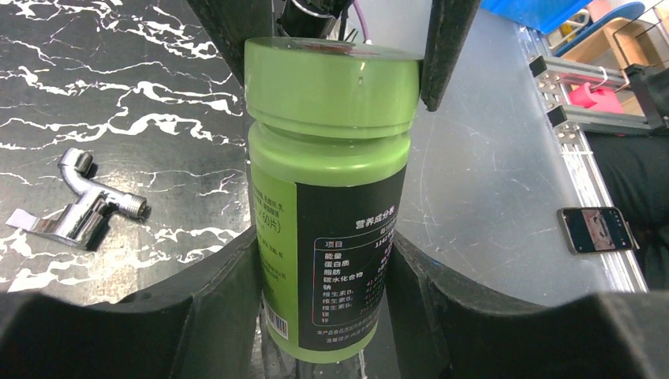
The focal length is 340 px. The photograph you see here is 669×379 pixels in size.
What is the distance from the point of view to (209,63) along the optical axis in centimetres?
40.1

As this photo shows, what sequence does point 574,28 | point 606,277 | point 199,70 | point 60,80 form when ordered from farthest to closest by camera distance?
point 574,28 > point 606,277 > point 199,70 > point 60,80

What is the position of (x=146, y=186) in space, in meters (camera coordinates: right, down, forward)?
(-0.177, -0.006, 0.329)

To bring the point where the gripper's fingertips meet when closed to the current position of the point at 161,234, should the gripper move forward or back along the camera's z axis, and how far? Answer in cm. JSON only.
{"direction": "forward", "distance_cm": 17.0}

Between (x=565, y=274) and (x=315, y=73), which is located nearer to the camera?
(x=315, y=73)

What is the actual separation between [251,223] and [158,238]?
8.8 cm

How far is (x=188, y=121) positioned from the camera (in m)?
0.367

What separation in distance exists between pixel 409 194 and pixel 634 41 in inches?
71.16

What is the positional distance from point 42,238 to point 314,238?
30.5cm

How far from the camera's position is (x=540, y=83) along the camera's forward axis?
63.8cm

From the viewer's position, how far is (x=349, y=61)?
7.4cm

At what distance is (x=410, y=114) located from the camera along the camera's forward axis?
89 millimetres

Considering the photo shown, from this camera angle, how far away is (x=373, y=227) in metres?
0.099

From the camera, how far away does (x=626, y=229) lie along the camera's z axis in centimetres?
56.6

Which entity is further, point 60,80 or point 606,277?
point 606,277

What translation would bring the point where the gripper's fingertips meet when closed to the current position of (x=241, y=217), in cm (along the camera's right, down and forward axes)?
(-8.7, 0.8, 20.3)

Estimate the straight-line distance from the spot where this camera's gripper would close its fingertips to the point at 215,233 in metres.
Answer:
0.219

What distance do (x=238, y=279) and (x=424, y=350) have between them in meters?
0.056

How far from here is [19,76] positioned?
12.67 inches

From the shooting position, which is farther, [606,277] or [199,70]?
[606,277]

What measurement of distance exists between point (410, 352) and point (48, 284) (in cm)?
31.1

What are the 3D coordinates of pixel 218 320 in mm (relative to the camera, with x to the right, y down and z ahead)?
(-28, 32, 85)

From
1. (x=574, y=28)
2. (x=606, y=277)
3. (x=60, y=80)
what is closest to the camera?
(x=60, y=80)

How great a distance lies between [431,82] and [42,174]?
13.98 inches

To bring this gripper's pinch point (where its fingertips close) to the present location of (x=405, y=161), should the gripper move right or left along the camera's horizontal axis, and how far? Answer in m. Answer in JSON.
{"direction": "right", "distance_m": 0.024}

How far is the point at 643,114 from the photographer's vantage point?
0.694m

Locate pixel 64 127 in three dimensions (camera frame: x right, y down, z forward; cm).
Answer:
(-25.1, -6.2, 32.1)
